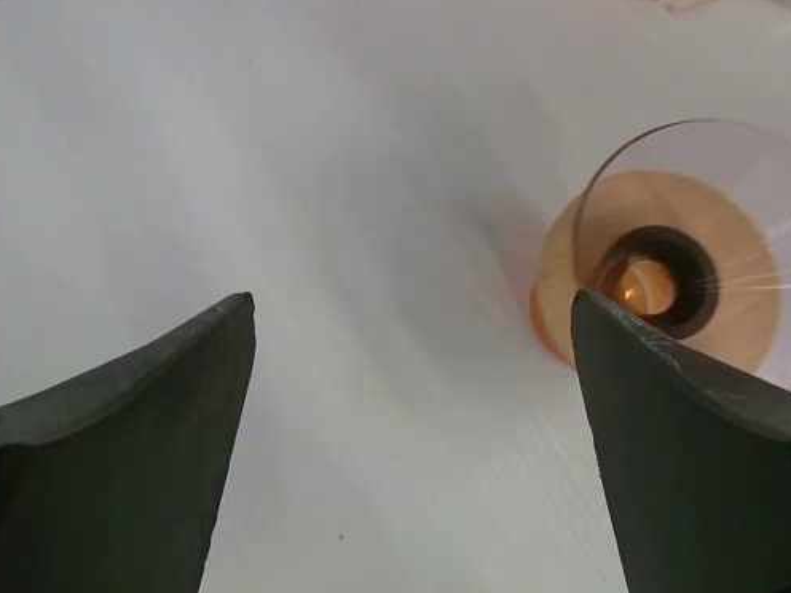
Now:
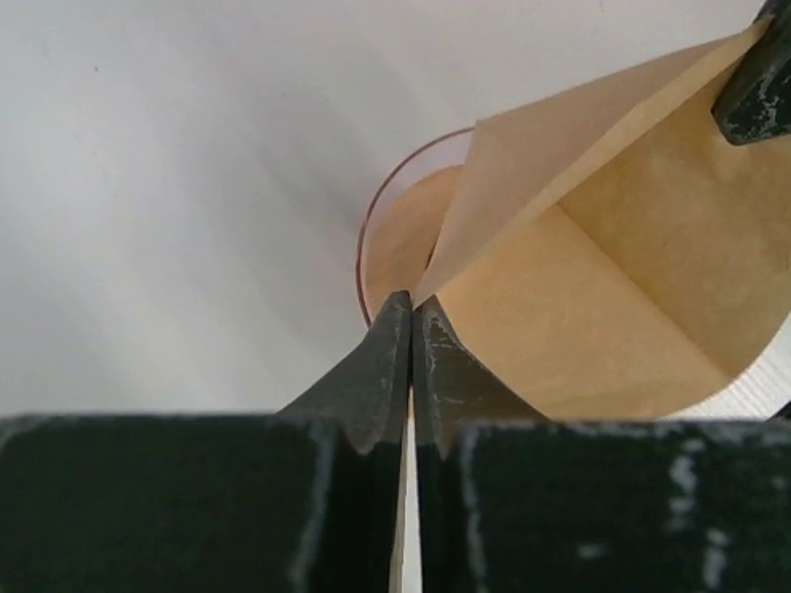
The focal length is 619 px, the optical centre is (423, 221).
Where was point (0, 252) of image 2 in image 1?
[143, 225]
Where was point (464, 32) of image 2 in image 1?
[609, 62]
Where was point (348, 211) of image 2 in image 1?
[483, 221]
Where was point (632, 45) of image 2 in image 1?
[775, 89]
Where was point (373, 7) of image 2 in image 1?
[522, 31]
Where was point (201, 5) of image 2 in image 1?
[357, 15]
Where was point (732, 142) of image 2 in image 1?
out of view
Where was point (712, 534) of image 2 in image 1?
on the gripper
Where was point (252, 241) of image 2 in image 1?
[386, 240]
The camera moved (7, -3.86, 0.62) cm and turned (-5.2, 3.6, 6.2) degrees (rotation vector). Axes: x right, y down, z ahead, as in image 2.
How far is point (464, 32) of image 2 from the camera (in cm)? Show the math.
Match in image 1: (609, 62)
Lens distortion: small
With the camera's turn undone = (609, 62) rotated by (5.2, -3.6, -6.2) degrees = (551, -14)
Shift in x = 551 − 464 = 87 px
Pixels from centre = 551 − 423 = 128 px
Depth = (focal length × move right − pixels from centre × move ahead) ÷ shift = (619 × 7 − 128 × 0.62) ÷ 87 = (4333 − 79.36) ÷ 87 = 4253.64 ÷ 87 = 48.9 cm
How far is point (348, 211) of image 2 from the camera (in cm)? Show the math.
Match in image 1: (483, 221)
Lens distortion: small
With the camera's turn undone = (483, 221) rotated by (5.2, -3.6, -6.2) degrees = (441, 160)
Shift in x = 441 − 348 = 93 px
Pixels from centre = 441 − 423 = 18 px
Depth = (focal length × move right − pixels from centre × move ahead) ÷ shift = (619 × 7 − 18 × 0.62) ÷ 93 = (4333 − 11.16) ÷ 93 = 4321.84 ÷ 93 = 46.5 cm
